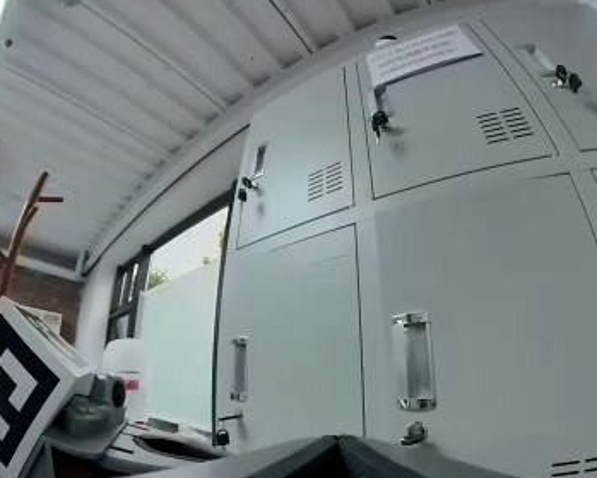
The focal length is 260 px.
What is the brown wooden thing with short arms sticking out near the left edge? It looks like a wooden coat stand.
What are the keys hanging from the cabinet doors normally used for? They are used to lock and unlock the cabinet doors.
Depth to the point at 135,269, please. Close to 3.09 meters.
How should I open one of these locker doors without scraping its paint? Unlock it, then pull the handle gently.
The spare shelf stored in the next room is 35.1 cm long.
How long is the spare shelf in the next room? 35.1 cm
